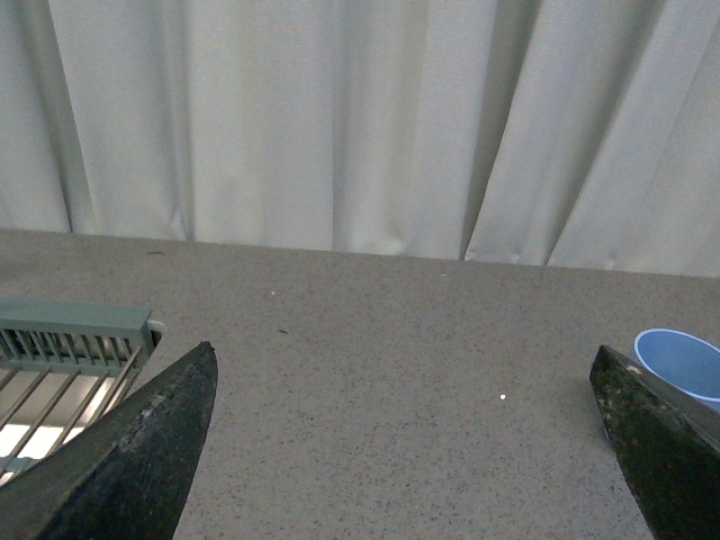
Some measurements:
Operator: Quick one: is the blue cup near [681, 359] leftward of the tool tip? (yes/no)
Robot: No.
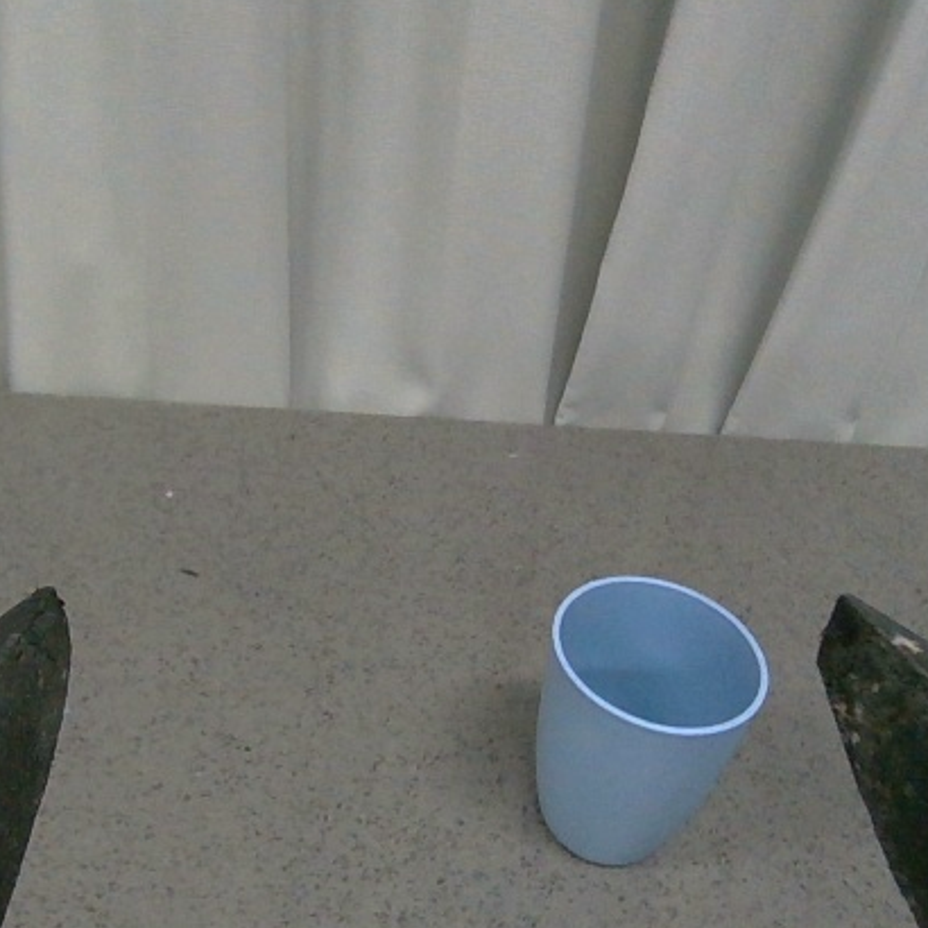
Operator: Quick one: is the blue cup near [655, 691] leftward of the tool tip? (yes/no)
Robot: No.
